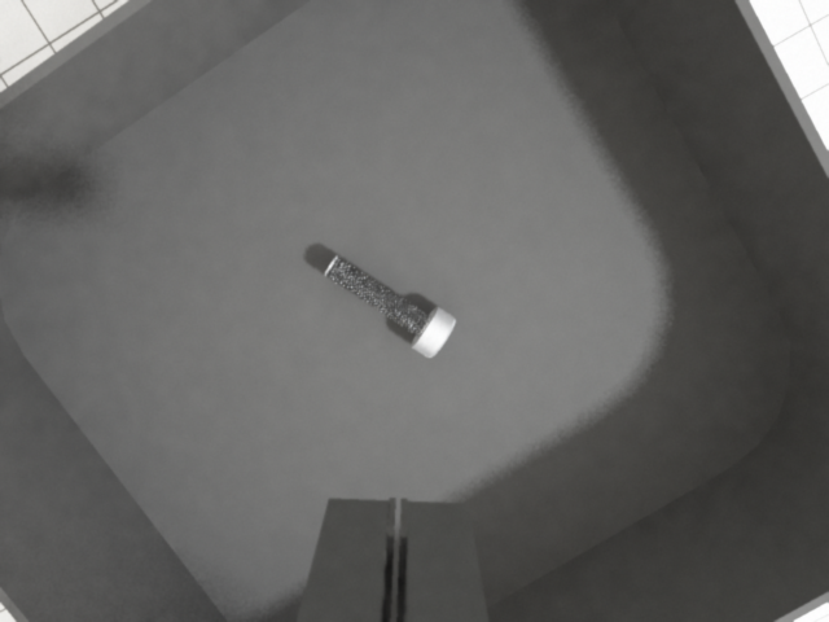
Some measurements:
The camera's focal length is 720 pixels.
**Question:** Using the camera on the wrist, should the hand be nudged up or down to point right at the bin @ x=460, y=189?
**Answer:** For pointing at the bin @ x=460, y=189, the required shift in the wrist image is up.

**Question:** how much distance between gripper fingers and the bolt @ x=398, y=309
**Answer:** Measured from the fingertips, the bolt @ x=398, y=309 is 15.1 centimeters away.

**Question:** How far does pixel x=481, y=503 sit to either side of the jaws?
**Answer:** The side offset from the fingertips to pixel x=481, y=503 works out to 3.2 centimeters right.

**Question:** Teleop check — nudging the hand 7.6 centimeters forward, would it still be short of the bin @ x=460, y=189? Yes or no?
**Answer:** Yes

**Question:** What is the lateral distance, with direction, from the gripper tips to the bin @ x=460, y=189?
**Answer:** The off-center distance of the bin @ x=460, y=189 from the gripper centerline is 2.2 centimeters right.

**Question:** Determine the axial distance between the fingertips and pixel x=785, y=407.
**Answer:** The approach depth from the fingertips to pixel x=785, y=407 is about 16.0 centimeters.

